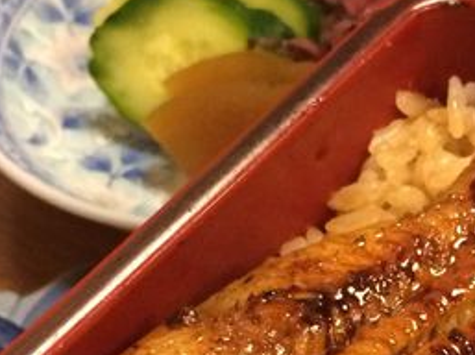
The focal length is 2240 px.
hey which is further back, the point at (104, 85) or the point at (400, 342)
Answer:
the point at (104, 85)
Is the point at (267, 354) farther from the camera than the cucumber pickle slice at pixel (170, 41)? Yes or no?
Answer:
no
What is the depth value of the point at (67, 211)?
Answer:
474 mm
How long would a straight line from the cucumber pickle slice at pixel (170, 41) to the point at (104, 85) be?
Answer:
18 mm
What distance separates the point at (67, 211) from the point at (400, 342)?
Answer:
117 mm
